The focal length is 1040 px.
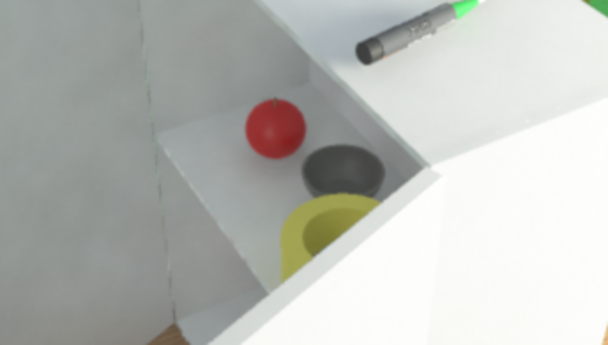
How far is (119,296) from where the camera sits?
3.890 ft

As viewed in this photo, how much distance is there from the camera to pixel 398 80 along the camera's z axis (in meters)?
0.66

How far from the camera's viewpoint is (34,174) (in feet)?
3.25

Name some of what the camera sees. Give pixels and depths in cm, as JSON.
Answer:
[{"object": "bowl", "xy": [343, 172], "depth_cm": 104.3}, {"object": "marker", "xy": [412, 30], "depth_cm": 68.2}]

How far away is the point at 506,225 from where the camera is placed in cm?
67.4
